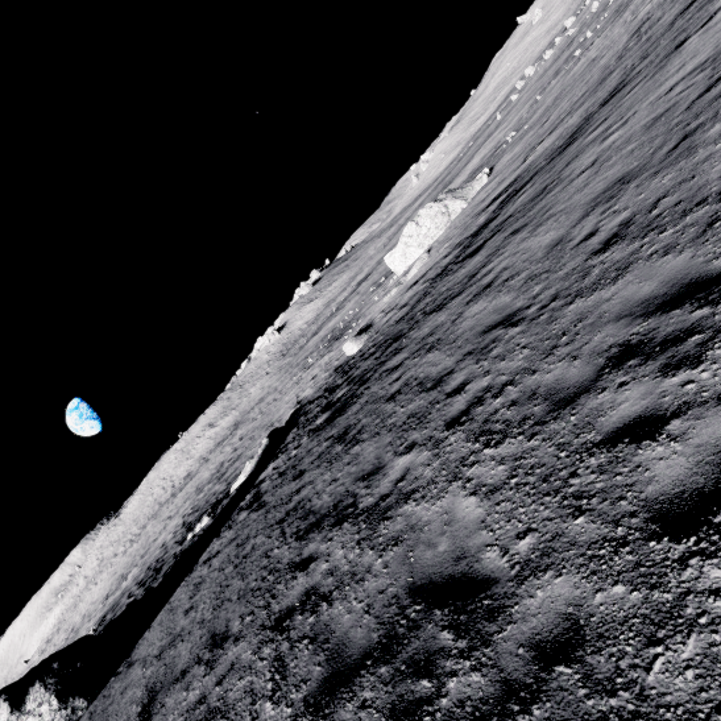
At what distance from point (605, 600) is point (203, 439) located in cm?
7967

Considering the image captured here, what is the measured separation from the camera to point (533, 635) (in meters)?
3.39

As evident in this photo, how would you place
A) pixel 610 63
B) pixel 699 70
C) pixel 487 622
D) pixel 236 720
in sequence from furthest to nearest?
1. pixel 610 63
2. pixel 699 70
3. pixel 236 720
4. pixel 487 622

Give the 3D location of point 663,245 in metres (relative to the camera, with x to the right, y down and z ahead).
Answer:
(4.25, -1.62, 5.98)

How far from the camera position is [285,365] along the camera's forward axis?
64.7m

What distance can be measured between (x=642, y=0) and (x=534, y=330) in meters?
31.0

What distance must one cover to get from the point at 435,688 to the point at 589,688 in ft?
4.53

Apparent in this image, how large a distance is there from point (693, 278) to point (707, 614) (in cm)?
382

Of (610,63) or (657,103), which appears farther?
(610,63)

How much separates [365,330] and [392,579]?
68.5ft

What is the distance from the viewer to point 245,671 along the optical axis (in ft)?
20.8

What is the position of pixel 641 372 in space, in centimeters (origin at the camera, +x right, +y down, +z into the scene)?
(295, 12, 453)

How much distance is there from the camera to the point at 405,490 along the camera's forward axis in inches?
267

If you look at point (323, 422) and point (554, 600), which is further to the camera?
point (323, 422)

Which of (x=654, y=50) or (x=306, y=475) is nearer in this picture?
(x=306, y=475)

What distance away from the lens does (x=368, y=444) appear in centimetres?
984

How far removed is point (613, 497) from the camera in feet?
12.2

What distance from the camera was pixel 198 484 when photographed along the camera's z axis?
4828 centimetres

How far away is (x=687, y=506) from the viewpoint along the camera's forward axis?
10.4ft

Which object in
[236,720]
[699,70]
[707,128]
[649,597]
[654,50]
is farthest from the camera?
[654,50]

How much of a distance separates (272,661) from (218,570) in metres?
6.71

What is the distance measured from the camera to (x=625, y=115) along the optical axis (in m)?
12.5

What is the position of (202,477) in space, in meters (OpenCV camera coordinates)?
(-18.59, 13.65, 49.52)
